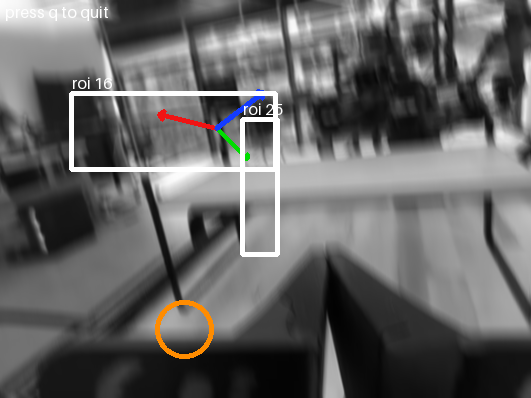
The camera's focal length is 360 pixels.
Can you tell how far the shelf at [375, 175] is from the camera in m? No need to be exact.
roughly 0.39 metres
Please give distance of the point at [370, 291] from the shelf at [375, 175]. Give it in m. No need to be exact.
roughly 0.33 metres
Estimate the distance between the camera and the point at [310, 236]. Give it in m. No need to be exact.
roughly 0.63 metres
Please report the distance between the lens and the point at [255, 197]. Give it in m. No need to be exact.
roughly 0.39 metres
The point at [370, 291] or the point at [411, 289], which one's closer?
the point at [370, 291]
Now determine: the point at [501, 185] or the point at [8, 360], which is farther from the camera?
the point at [8, 360]
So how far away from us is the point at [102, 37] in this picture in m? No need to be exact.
roughly 4.29 metres
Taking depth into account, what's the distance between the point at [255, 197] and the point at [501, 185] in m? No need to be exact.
roughly 0.24 metres
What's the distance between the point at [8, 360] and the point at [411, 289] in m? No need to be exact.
roughly 2.09 metres
